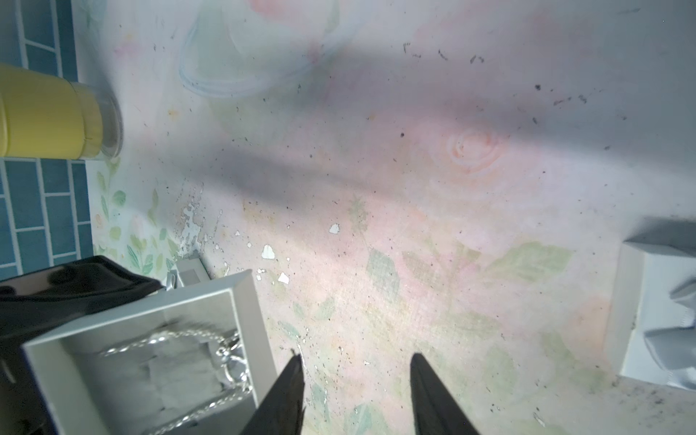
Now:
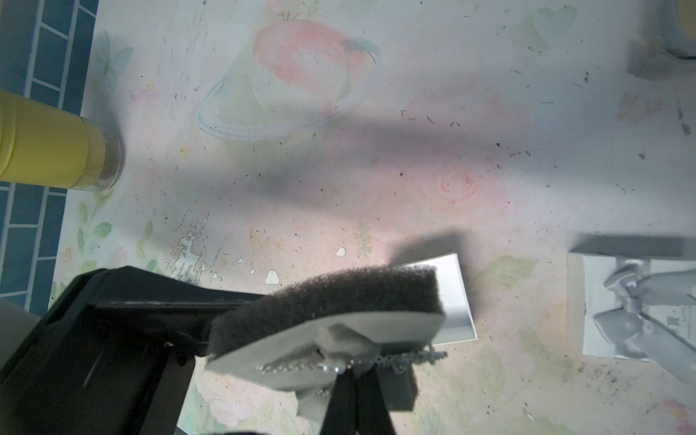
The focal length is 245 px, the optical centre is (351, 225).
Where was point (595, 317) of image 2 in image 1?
[647, 334]
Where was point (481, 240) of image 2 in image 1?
[501, 221]
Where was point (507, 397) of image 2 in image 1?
[515, 399]
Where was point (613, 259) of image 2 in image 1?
[693, 261]
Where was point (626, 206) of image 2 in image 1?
out of view
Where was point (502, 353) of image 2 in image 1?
[515, 353]
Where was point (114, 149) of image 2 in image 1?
[109, 114]
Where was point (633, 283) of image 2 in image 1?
out of view
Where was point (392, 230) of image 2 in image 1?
[390, 206]
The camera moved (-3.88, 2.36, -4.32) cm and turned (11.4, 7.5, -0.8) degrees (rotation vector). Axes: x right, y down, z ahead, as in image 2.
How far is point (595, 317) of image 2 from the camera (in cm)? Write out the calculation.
Same point in image 1: (647, 334)
Lens distortion: small
With the camera's turn undone = (647, 334) rotated by (-11.4, -7.5, 0.8) degrees = (603, 382)
Disparity in y = 382 - 317 = 65 px
Pixels from centre = 382 - 225 = 157 px
Depth = (focal length · move down - pixels from centre · move ahead) / disparity = (245 · 2.36 - 157 · (-4.32)) / 65 = (578.2 - (-678.24)) / 65 = 1256.44 / 65 = 19.3 cm
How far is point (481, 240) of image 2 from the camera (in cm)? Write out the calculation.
Same point in image 1: (501, 221)
Lens distortion: small
With the camera's turn undone = (501, 221) rotated by (-11.4, -7.5, 0.8) degrees = (462, 271)
Disparity in y = 271 - 240 = 31 px
Pixels from centre = 271 - 225 = 46 px
Depth = (focal length · move down - pixels from centre · move ahead) / disparity = (245 · 2.36 - 46 · (-4.32)) / 31 = (578.2 - (-198.72)) / 31 = 776.92 / 31 = 25.1 cm
